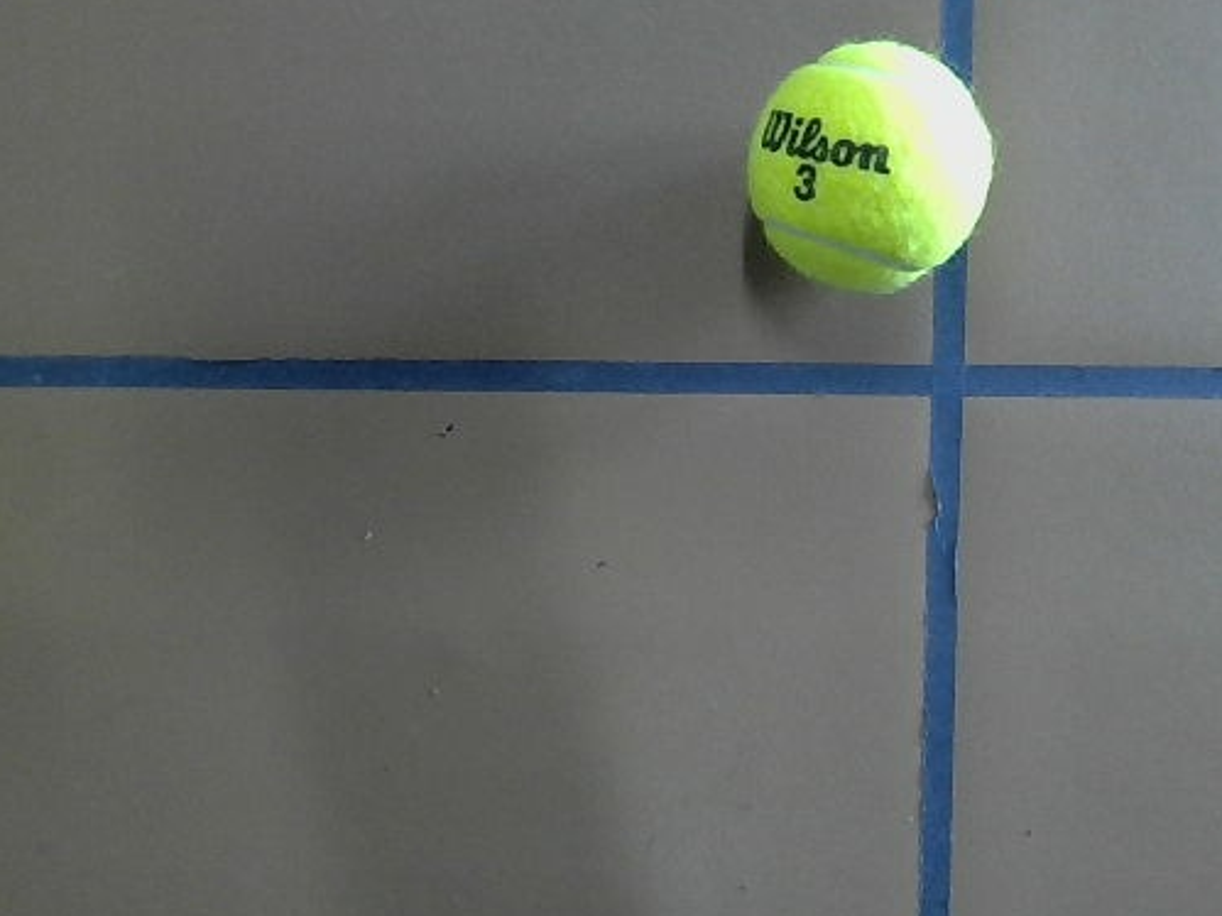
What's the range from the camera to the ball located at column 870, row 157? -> 29.1 centimeters
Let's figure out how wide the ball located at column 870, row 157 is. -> 6.5 centimeters
